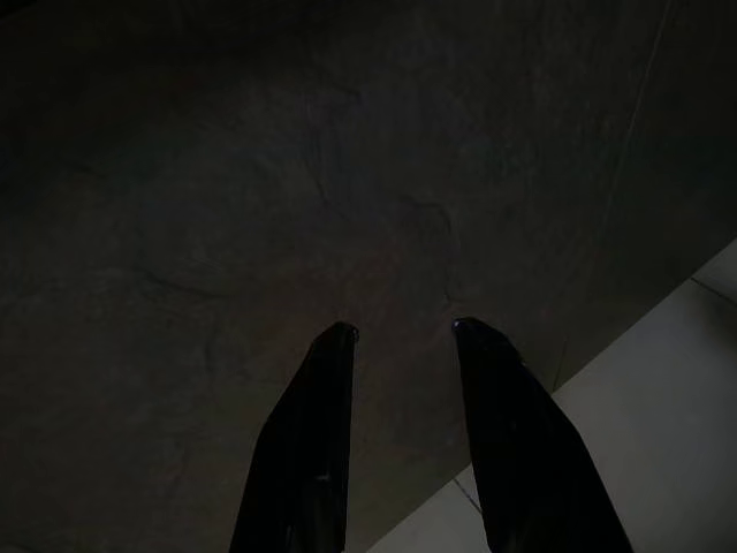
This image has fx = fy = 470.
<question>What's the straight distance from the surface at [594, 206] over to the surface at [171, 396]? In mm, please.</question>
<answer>The estimated distance from the surface at [171, 396] to the surface at [594, 206] is 325 millimetres.</answer>
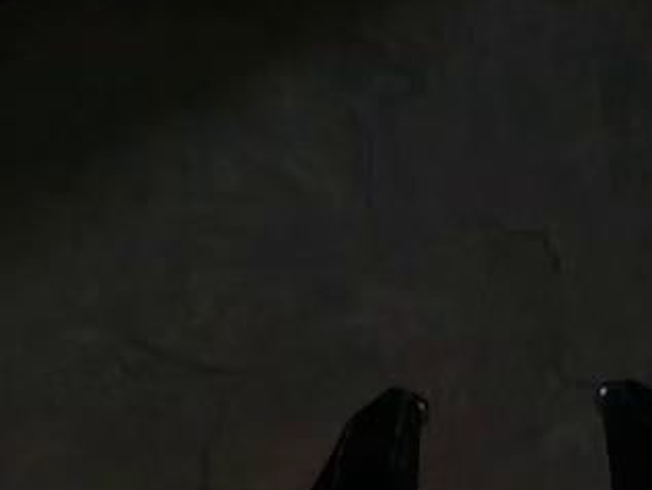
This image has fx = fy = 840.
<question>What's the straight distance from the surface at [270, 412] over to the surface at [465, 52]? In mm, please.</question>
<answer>The estimated distance from the surface at [465, 52] to the surface at [270, 412] is 123 millimetres.</answer>
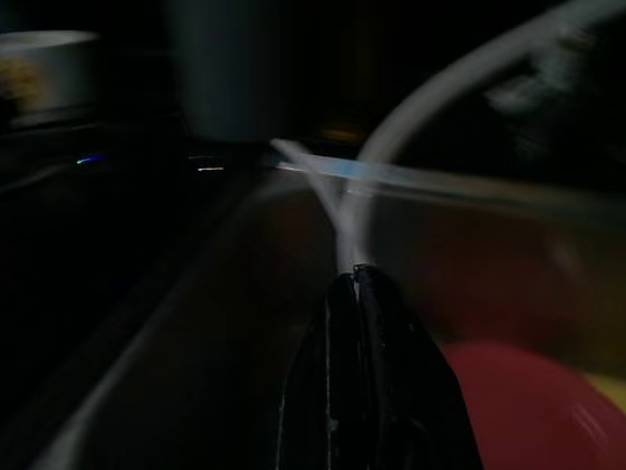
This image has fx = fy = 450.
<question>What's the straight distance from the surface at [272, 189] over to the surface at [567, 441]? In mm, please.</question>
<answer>The estimated distance from the surface at [567, 441] to the surface at [272, 189] is 332 millimetres.</answer>
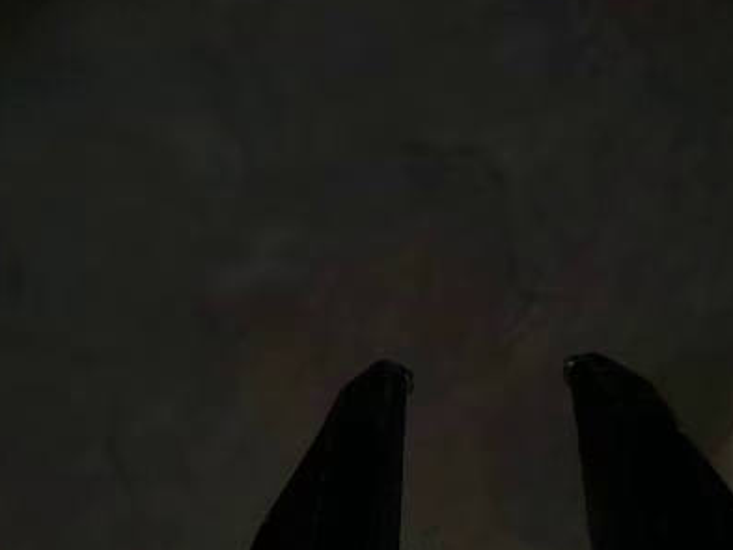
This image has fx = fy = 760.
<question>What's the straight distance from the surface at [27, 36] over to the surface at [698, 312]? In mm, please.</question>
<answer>The estimated distance from the surface at [698, 312] to the surface at [27, 36] is 403 millimetres.</answer>
